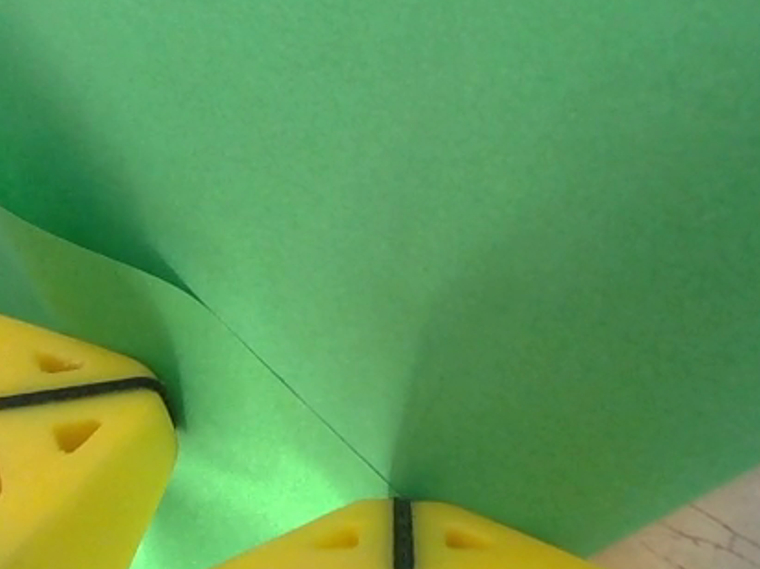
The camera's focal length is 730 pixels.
To line the gripper up with the sheet seen at column 514, row 98 in its own frame, it must move 58 mm up.
The side offset from the fingertips to the sheet seen at column 514, row 98 works out to 9 mm right.
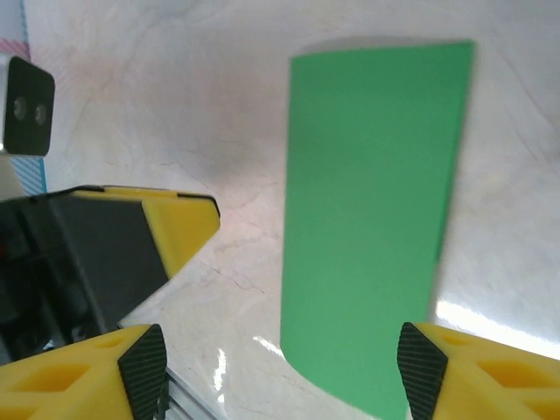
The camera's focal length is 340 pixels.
The side offset from the fingertips to the paper seen at column 367, row 220 works out to 50 mm right.
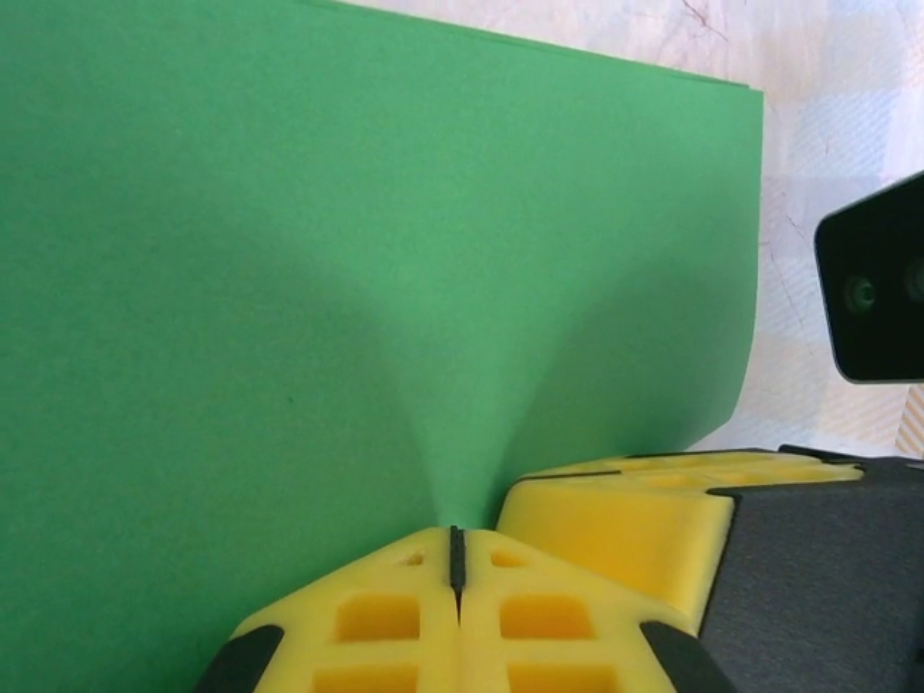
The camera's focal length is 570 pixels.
The side offset from the fingertips to the paper seen at column 361, row 260 works out to 13 mm left.
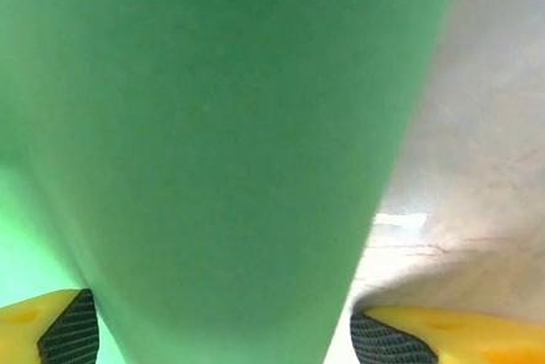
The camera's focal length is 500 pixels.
The side offset from the fingertips to the paper seen at column 186, row 74 works out to 6 mm left.
